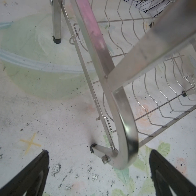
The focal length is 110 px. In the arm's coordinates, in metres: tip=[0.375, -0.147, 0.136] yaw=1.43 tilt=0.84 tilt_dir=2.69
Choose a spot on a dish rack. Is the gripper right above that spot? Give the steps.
Dish rack: pixel (126, 132)
Spot straight below the gripper: (77, 145)
Error right in the picture: about 0.020 m
Error up in the picture: about 0.019 m
Picture right, in the arm's axes = (cos(yaw), sin(yaw)) = (cos(1.43), sin(1.43)) = (0.140, 0.990)
Picture up, in the arm's axes = (-sin(yaw), cos(yaw)) = (-0.990, 0.140)
Move = error right * picture right + error up * picture up = 0.020 * (0.140, 0.990) + 0.019 * (-0.990, 0.140) = (-0.016, 0.022) m
New position = tip + move = (0.375, -0.147) + (-0.016, 0.022) = (0.359, -0.125) m
Length of the move = sqrt((-0.016)^2 + 0.022^2) = 0.027 m
Lined up (within 0.02 m)? 0.027 >= 0.02, so no
